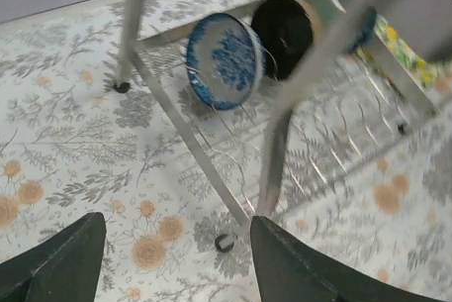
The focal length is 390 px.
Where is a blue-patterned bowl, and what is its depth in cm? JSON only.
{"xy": [224, 53], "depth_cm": 52.2}
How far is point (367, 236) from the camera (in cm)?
54.5
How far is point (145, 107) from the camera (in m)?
0.547
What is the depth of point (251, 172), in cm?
54.3
